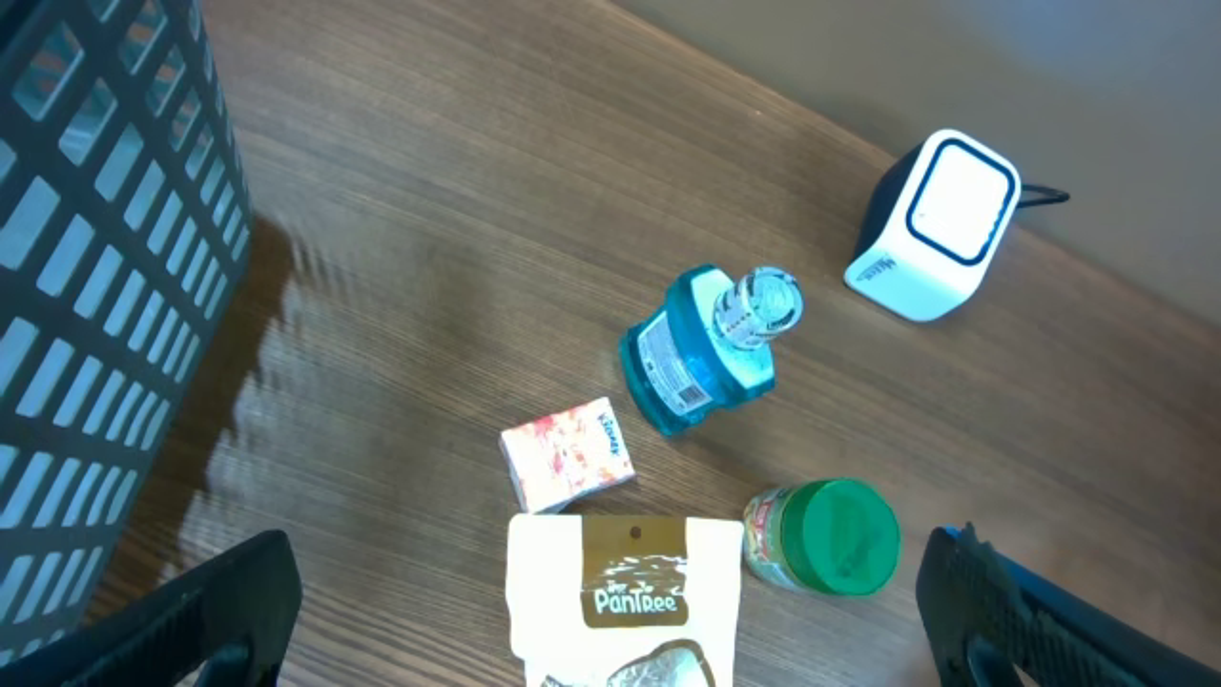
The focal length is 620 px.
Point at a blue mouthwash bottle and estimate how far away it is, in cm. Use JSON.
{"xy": [693, 352], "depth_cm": 32.2}
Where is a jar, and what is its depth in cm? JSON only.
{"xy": [825, 542], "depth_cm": 34.9}
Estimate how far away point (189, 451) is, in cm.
35.4
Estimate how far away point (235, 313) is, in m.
0.382
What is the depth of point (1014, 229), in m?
0.583
